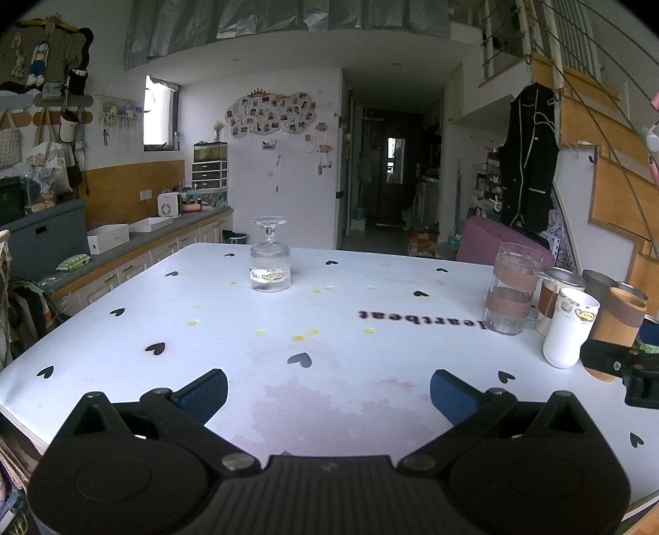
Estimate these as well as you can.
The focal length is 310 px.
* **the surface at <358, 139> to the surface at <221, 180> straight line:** 7.3ft
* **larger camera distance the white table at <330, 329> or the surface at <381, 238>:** The surface at <381, 238>
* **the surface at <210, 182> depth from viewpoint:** 9.0ft
